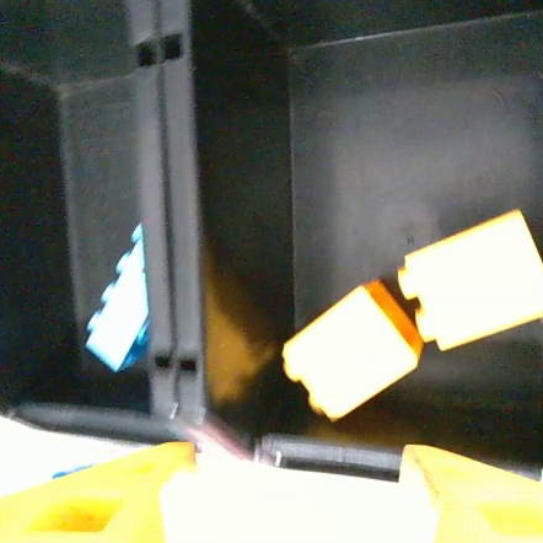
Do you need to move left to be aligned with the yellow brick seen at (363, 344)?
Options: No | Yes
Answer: No
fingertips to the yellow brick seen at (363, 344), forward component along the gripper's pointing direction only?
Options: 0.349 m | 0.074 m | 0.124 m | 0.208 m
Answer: 0.074 m
